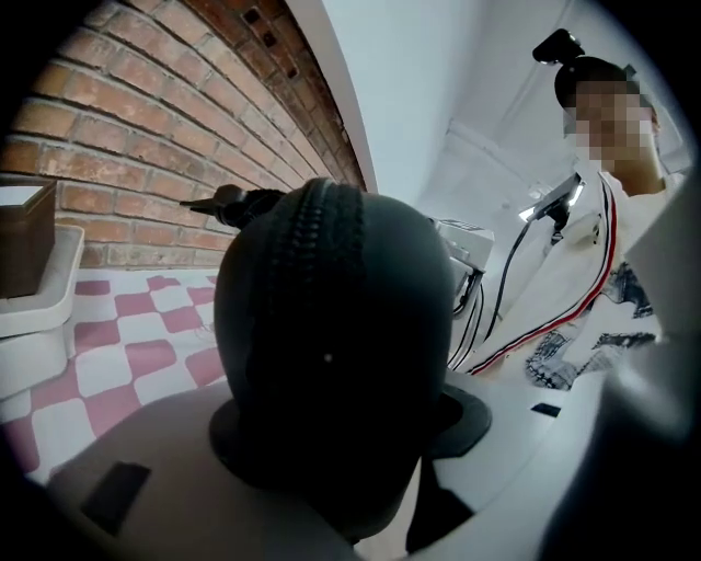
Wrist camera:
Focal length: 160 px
1. Depth of the case at (330, 352) from the viewer? Answer in inches. Answer in JSON.
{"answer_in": 2.5}
2. The point at (353, 221) vs the point at (200, 281): is the first one nearer the camera? Answer in JSON.
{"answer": true}
3. Which one is deeper in the image, the point at (431, 298) or the point at (248, 182)? Answer in JSON.
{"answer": "point at (248, 182)"}
4. Could you figure out which of the point at (443, 340) and the point at (489, 201) is farther away? Answer in JSON.
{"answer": "point at (489, 201)"}
5. What's the distance from my viewpoint to the point at (306, 217)? Answer in inches. Answer in JSON.
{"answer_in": 2.7}
